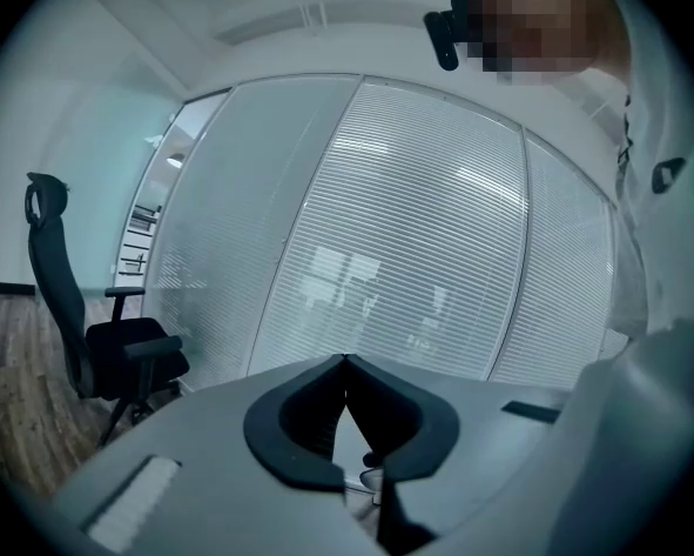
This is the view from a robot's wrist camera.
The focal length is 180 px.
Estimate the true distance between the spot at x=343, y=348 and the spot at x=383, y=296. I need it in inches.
About 10.9 in apart.
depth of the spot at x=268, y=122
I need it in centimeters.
I'd estimate 85.0 cm.
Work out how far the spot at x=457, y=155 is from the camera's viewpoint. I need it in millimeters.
About 708 mm from the camera.
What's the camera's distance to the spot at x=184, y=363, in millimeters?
664 mm or so.
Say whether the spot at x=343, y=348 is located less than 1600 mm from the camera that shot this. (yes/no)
yes
